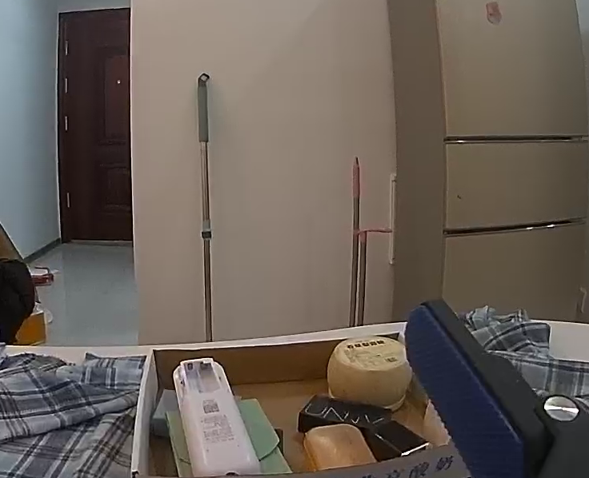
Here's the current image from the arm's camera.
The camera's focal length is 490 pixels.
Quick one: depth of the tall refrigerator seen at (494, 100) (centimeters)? Its depth is about 126.6 cm.
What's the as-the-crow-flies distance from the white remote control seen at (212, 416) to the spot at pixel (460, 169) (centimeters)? My estimate is 114.4 cm.
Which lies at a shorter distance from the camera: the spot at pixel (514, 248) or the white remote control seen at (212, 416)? The white remote control seen at (212, 416) is closest.
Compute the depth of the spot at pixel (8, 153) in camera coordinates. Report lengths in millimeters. The camera is 3072 mm from the spot at pixel (8, 153).
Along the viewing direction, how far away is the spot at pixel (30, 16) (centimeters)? Approximately 327.1 cm.
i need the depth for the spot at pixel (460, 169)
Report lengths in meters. Looks like 1.295 m.
